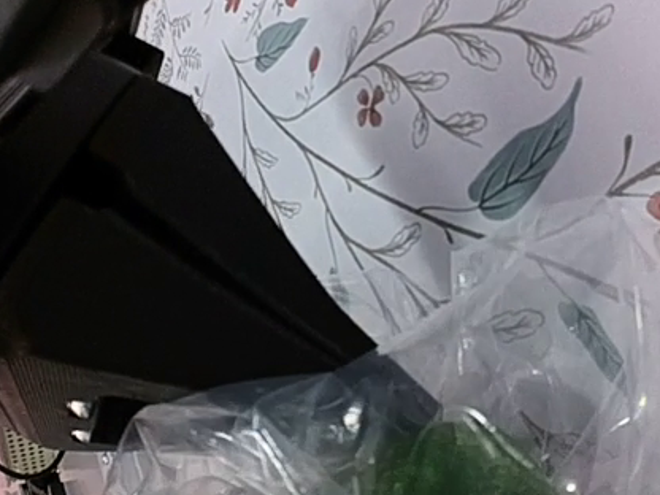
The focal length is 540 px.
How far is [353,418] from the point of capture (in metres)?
0.080

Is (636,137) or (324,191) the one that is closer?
(636,137)

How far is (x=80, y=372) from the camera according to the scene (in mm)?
57

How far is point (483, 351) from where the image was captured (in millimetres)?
109

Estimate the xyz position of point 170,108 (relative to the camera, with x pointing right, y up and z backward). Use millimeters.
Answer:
(-24, 20, -76)

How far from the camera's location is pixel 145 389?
6.4 cm

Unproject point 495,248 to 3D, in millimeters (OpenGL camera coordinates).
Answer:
(35, 0, -111)

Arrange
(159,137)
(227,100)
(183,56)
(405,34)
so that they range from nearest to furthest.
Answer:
(159,137) → (405,34) → (227,100) → (183,56)

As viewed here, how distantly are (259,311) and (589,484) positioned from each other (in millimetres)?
69

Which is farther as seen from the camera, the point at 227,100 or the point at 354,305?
the point at 227,100

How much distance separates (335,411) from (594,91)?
0.074 metres

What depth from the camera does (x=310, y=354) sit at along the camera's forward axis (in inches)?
3.13

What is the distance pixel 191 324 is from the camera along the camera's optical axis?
6.8 cm

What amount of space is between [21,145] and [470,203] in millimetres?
89

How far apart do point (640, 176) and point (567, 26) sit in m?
0.034

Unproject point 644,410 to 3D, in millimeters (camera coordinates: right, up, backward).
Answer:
(56, -30, -83)

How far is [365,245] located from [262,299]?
0.070 meters

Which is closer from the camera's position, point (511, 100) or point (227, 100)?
point (511, 100)

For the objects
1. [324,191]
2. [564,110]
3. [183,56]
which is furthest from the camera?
[183,56]

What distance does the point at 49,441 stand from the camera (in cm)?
9.0

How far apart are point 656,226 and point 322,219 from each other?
3.81 inches

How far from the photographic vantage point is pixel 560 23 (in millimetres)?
95

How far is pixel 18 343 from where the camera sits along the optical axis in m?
0.053
